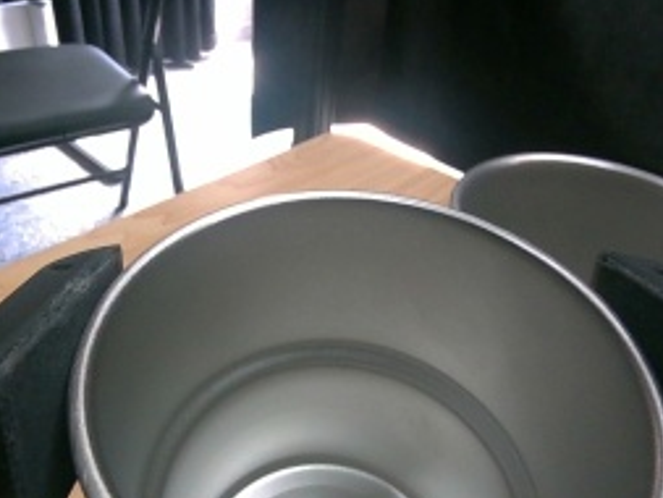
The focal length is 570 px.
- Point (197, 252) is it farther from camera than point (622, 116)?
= No.
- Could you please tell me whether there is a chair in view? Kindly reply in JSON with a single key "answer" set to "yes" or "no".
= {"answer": "yes"}
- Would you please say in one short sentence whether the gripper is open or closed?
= The gripper is open.
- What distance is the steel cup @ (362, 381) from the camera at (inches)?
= 4.2
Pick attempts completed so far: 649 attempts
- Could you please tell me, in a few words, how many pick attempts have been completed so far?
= 649 attempts
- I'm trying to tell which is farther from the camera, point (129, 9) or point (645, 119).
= point (129, 9)
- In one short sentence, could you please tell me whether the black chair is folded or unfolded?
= The black chair is unfolded.
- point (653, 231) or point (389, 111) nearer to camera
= point (653, 231)
